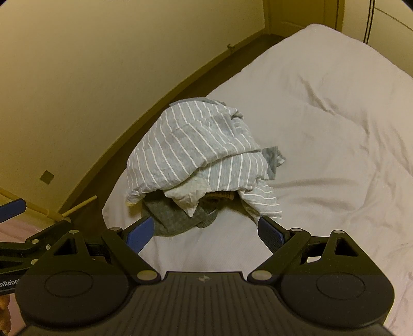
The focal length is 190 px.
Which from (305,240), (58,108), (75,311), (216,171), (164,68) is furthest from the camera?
(164,68)

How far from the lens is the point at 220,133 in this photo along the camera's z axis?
1.102 feet

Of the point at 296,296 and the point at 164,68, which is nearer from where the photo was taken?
the point at 296,296

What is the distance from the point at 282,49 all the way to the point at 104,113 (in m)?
1.022

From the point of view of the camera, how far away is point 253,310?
0.135 ft

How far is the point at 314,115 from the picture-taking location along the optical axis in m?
0.456

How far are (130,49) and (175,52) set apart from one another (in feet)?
1.049

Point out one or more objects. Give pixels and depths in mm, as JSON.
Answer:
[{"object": "cream cloth", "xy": [188, 196], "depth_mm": 330}]

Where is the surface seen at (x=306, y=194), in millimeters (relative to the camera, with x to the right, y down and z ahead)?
(230, 40, 389)

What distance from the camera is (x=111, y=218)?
0.477m

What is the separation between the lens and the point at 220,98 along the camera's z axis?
1.799 ft

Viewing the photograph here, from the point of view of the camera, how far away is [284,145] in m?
0.451

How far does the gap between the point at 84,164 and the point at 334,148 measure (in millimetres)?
1370

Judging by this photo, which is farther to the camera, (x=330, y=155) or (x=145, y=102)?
(x=145, y=102)

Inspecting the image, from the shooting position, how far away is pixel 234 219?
1.307ft

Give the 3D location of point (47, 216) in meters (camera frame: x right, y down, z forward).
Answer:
(-0.972, 0.247, 0.865)

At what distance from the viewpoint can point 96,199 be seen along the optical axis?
1200 mm

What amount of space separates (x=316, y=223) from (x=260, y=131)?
0.899 ft
